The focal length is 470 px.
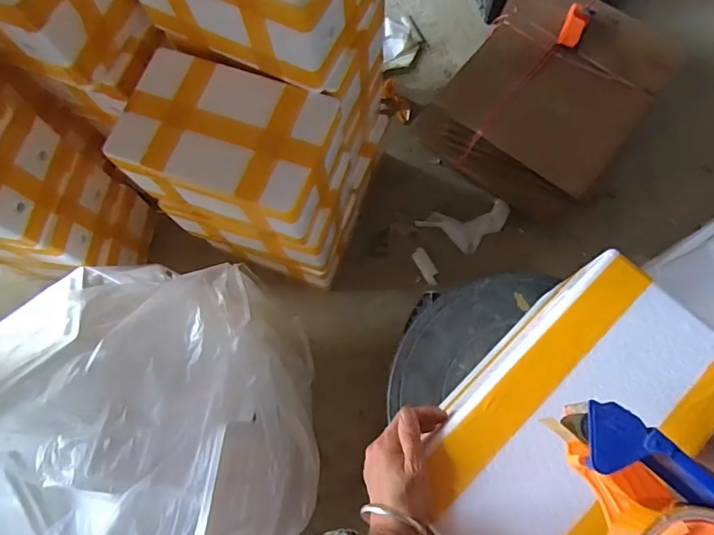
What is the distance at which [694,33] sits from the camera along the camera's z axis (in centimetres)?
153.8

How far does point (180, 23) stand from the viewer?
2.531 feet

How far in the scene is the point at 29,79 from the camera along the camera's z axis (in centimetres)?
91.4

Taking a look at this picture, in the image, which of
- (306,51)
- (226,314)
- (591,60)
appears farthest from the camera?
(591,60)

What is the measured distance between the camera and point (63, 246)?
882 mm

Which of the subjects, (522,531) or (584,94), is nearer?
(522,531)

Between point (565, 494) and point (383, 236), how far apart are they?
2.615 ft

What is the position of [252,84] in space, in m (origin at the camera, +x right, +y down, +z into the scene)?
(-0.186, -0.325, 0.827)

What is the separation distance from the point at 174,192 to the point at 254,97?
0.719 feet

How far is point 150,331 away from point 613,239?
41.63 inches

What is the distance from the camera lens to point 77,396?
2.350ft

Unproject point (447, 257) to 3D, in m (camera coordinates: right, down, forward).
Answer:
(0.229, -0.025, 1.175)

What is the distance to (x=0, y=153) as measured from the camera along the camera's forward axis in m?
0.75

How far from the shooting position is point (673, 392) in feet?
1.43

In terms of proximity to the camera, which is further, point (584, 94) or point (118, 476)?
point (584, 94)

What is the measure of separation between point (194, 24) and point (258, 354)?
1.811ft

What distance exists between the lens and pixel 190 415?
762mm

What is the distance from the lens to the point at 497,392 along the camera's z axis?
1.444 ft

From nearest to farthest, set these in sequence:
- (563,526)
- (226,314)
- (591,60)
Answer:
(563,526) → (226,314) → (591,60)

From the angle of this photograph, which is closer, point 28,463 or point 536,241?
point 28,463

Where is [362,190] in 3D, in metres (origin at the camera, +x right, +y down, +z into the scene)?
(0.012, -0.183, 1.107)

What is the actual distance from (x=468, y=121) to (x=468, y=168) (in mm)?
122

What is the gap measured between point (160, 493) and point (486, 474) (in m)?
0.57
